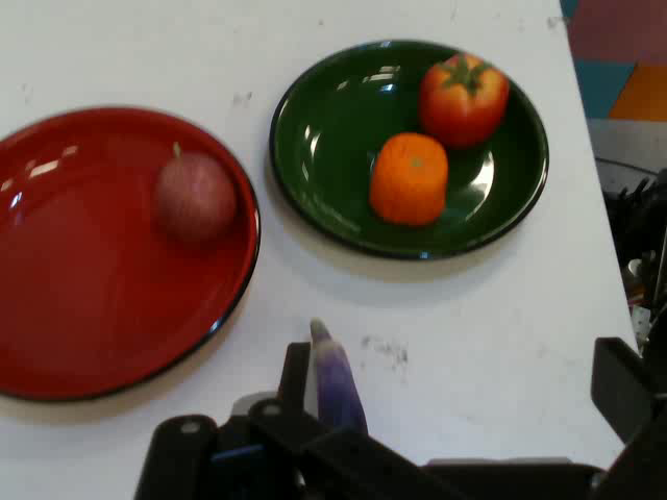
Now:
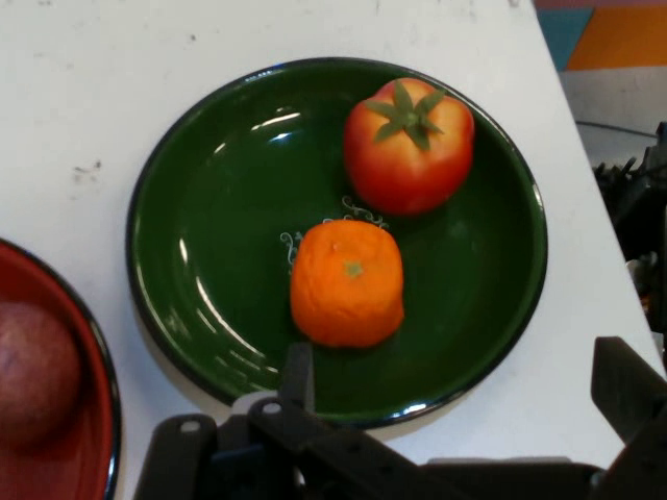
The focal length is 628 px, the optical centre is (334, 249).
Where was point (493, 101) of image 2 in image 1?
[527, 87]
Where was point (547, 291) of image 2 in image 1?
[546, 209]
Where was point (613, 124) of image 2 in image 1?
[644, 168]
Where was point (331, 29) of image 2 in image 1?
[417, 28]
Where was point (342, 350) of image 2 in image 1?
[400, 224]
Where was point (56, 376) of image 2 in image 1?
[225, 200]
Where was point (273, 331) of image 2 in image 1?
[356, 208]
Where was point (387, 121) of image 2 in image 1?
[450, 75]
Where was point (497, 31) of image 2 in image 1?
[536, 43]
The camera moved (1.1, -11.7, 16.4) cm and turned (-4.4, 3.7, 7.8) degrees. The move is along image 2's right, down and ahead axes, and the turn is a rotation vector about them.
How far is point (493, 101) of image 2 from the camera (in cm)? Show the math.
In image 1: (527, 87)
Lens distortion: small
With the camera's turn undone = (527, 87) rotated by (4.4, -3.7, -7.8) degrees = (461, 15)
Disparity in y = 15 - 101 = -86 px
Pixels from centre = 15 - 249 = -234 px
Depth = (focal length × move down - pixels from centre × move ahead) / disparity = (628 × (-11.7) - (-234) × 16.4) / (-86) = (-7347.6 - (-3837.6)) / (-86) = -3510 / (-86) = 40.8 cm
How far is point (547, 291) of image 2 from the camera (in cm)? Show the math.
In image 1: (546, 209)
Lens distortion: small
With the camera's turn undone = (546, 209) rotated by (4.4, -3.7, -7.8) degrees = (493, 136)
Disparity in y = 136 - 291 = -155 px
Pixels from centre = 136 - 249 = -113 px
Depth = (focal length × move down - pixels from centre × move ahead) / disparity = (628 × (-11.7) - (-113) × 16.4) / (-155) = (-7347.6 - (-1853.2)) / (-155) = -5494.4 / (-155) = 35.4 cm
